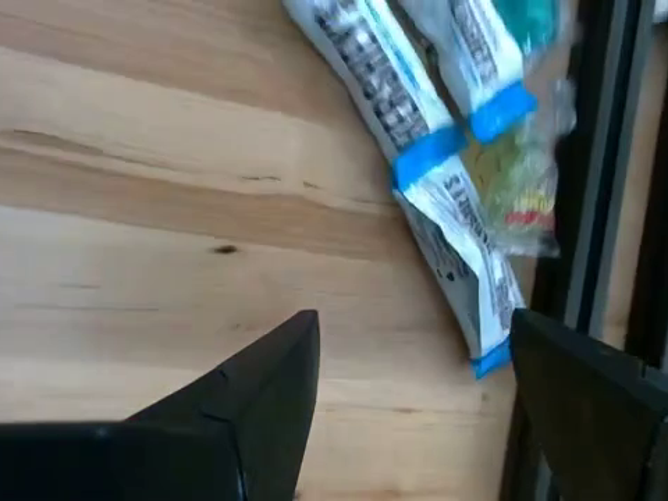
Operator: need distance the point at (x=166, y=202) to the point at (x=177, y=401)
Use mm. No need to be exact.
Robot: 93 millimeters
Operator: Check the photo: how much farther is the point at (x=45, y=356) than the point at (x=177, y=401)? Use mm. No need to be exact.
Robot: 75 millimeters
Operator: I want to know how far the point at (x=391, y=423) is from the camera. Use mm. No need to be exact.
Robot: 167 millimeters
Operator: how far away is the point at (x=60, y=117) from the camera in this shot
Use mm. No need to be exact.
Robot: 138 millimeters
